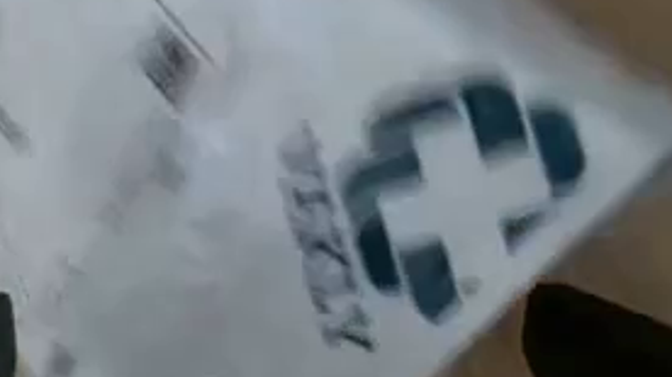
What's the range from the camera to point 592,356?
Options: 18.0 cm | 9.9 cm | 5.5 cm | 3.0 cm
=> 9.9 cm
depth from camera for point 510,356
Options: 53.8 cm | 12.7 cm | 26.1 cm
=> 12.7 cm
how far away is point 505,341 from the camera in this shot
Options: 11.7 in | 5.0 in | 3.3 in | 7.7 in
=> 5.0 in
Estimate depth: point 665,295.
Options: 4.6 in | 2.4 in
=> 4.6 in
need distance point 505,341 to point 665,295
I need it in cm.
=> 2.3 cm
